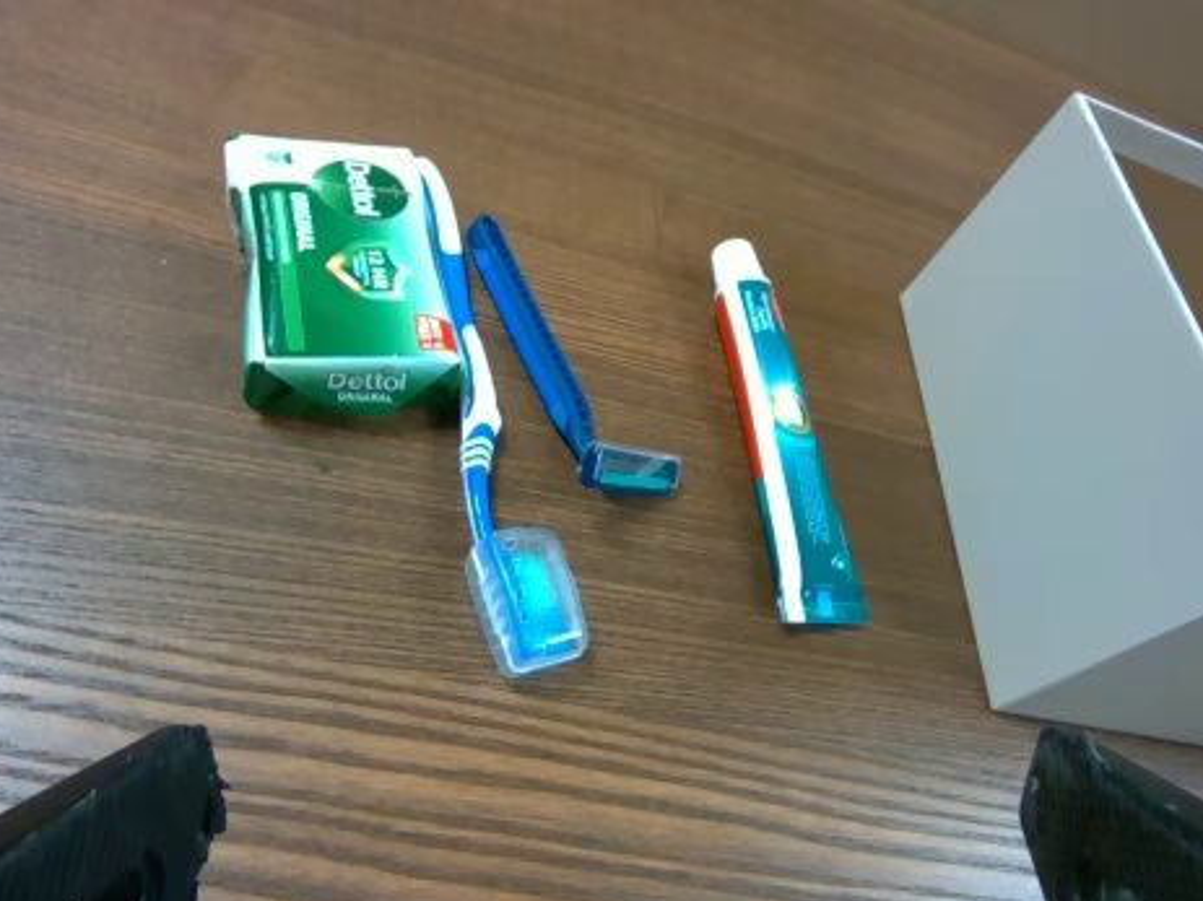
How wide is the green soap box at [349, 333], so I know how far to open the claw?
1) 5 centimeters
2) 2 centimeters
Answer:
1
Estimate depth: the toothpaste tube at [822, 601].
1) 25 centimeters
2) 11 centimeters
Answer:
1
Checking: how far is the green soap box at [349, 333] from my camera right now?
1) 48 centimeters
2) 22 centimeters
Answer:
2
